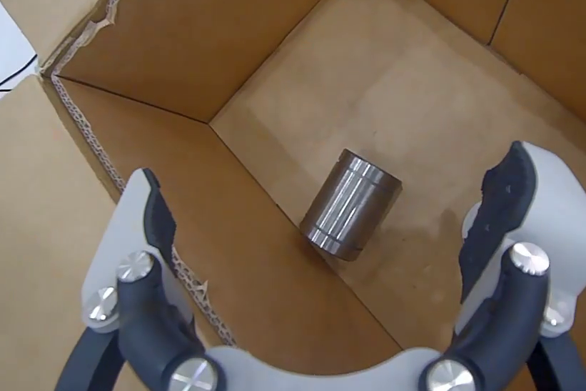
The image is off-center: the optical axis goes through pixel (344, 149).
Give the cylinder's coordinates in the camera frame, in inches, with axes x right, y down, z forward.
0.6, 1.1, 8.9

